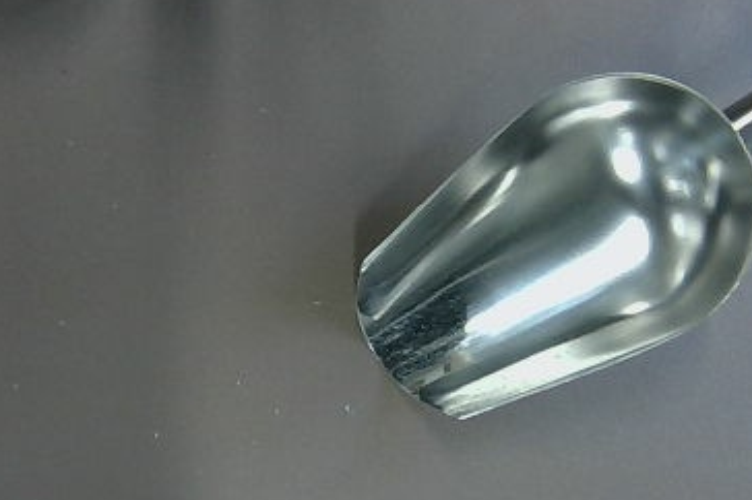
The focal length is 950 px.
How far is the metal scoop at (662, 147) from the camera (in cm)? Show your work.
Actual size ~ 8.0 cm
Edge pixels: (607, 77), (749, 258)
Size in pixels = sqrt((749 - 607)**2 + (258 - 77)**2) = 230 px
Distance from the camera = focal length * actual size / size in pixels = 950 * 8.0 / 230 = 33.0 cm
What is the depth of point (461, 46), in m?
0.37
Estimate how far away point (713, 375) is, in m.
0.37
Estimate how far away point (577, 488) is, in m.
0.37
